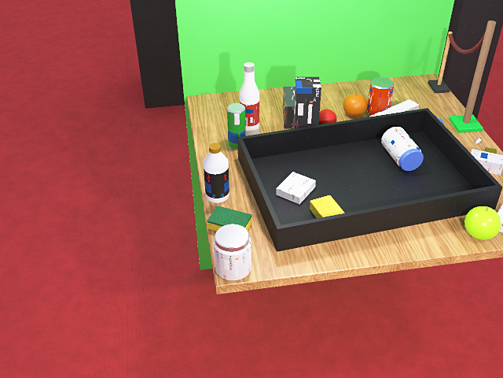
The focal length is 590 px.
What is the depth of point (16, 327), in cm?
233.2
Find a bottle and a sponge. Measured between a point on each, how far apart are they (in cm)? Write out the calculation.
Bottle: at (216, 175), depth ~ 151.9 cm
Sponge: at (228, 217), depth ~ 148.8 cm
Difference across the image ~ 11.3 cm
Depth difference = 151.9 - 148.8 = 3.1 cm
Straight-line distance = sqrt(difference across the image**2 + depth difference**2) = sqrt(11.3**2 + 3.1**2) = 11.7 cm
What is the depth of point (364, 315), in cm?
236.3
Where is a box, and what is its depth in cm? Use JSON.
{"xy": [489, 161], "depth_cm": 164.9}
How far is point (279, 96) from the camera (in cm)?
201.1
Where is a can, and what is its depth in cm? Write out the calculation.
Position in the image: (380, 95)
Edge pixels: (368, 95), (392, 98)
Size in the image = sqrt((392 - 368)**2 + (98 - 95)**2) = 24 px
Physical size ~ 7.3 cm
Distance = focal length * physical size / size in the image = 590 * 7.3 / 24 = 179.5 cm
